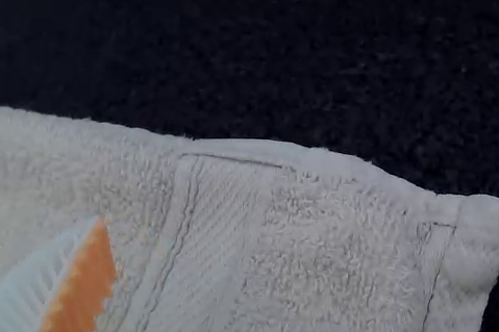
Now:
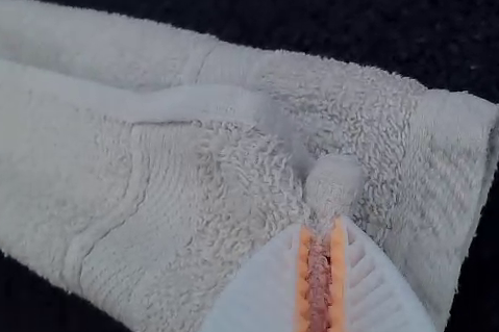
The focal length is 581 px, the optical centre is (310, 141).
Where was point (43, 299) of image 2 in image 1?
out of view
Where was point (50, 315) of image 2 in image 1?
out of view
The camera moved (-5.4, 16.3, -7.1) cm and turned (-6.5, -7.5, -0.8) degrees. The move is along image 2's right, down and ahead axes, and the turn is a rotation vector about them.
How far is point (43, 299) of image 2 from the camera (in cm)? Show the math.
Match in image 1: out of view, so can't triangulate
Depth by eye: about 18.6 cm
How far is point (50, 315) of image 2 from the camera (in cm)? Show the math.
Match in image 1: out of view, so can't triangulate
Depth by eye: about 18.2 cm
